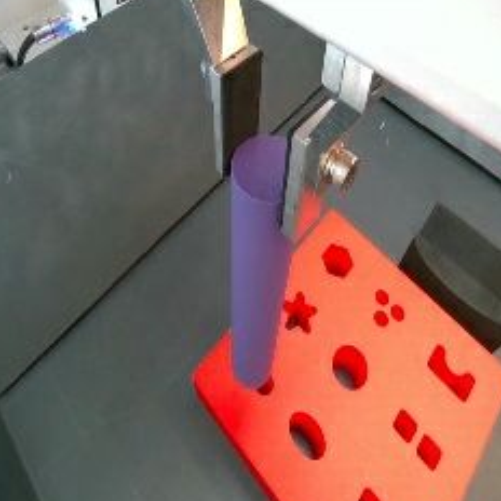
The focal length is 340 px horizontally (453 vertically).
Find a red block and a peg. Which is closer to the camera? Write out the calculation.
Red block: pixel (404, 463), depth ~ 30.2 cm
Peg: pixel (258, 268), depth ~ 18.0 cm
Depths: 18.0 < 30.2
Closer: peg
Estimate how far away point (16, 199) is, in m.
0.367
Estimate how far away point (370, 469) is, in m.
0.301
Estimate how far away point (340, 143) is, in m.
0.126
